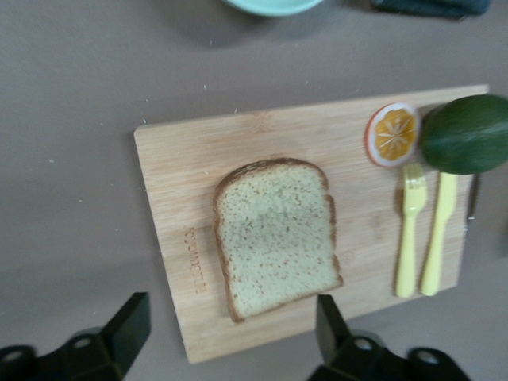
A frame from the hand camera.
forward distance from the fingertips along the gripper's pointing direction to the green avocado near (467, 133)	0.088 meters.
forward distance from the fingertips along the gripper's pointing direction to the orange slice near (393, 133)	0.127 meters.
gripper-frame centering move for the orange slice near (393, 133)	0.138 meters to the right / 0.099 meters up.
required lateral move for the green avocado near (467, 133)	Right.
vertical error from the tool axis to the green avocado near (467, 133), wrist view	0.096 meters up.
